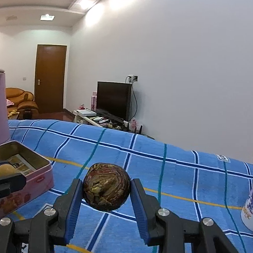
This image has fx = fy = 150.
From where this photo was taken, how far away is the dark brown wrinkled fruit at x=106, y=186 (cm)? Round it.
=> Maybe 11 centimeters.
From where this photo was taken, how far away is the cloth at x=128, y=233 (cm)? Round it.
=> Maybe 18 centimeters.
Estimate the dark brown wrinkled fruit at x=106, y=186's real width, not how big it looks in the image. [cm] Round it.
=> My estimate is 4 centimeters.
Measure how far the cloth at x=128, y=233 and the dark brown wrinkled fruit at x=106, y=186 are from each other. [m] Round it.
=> Close to 0.12 meters.
